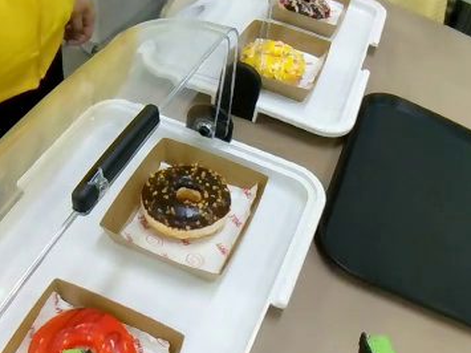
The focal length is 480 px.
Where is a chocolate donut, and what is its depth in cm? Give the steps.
Position in the image: (185, 195)
Edges: (142, 201), (230, 201)
Size in pixels = 230 − 142 = 88 px
Actual size ≈ 9.1 cm
Distance = focal length × actual size ÷ size in pixels = 480 × 9.1 ÷ 88 = 49.6 cm
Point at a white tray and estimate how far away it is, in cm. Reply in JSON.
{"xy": [218, 315], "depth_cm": 44.6}
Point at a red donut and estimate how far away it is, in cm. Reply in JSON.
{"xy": [88, 328], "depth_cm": 38.6}
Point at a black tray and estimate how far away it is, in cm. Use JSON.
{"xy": [418, 220], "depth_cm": 54.0}
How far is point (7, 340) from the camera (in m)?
0.394
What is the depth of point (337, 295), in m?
0.471
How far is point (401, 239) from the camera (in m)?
0.520
